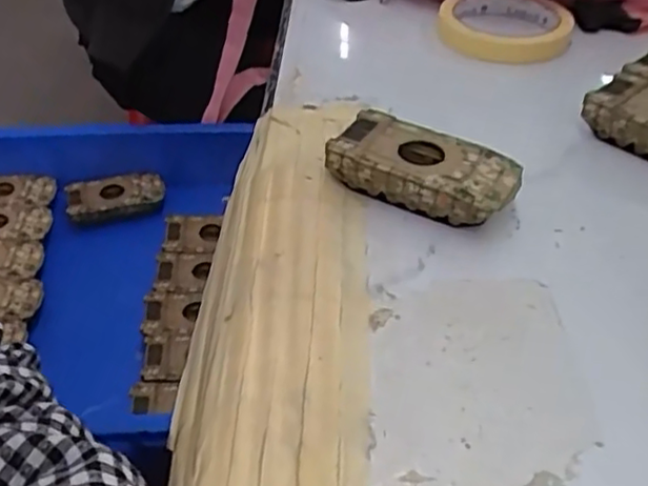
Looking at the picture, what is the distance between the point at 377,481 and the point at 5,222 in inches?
22.20

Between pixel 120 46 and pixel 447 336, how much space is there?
29.74 inches

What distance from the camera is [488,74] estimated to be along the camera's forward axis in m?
0.540

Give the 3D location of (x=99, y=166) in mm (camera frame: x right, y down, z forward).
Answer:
(-241, -82, 749)

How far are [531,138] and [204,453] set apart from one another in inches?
18.47

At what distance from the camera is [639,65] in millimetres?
450

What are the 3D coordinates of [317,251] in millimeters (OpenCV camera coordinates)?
(-3, 4, 338)

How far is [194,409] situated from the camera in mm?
277

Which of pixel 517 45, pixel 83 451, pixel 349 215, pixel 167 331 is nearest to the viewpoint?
pixel 83 451

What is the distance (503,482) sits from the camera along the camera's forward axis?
0.830 ft

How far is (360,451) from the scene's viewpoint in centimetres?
26.2

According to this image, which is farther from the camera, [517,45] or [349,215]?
[517,45]

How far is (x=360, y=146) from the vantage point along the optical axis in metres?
0.372

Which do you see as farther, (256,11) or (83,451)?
(256,11)

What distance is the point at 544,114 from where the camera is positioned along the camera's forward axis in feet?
1.902

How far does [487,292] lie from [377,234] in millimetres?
66

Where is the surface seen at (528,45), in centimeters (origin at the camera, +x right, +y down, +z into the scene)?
(14.2, -13.7, 49.3)

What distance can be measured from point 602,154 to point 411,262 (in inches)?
6.26

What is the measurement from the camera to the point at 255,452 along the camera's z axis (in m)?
0.253

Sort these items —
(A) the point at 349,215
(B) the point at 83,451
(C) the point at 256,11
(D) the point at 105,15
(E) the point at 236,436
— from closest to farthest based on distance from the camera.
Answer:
(B) the point at 83,451
(E) the point at 236,436
(A) the point at 349,215
(C) the point at 256,11
(D) the point at 105,15

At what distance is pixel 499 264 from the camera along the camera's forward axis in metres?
0.344

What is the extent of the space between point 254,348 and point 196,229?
0.417 meters

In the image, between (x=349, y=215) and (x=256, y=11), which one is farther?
(x=256, y=11)
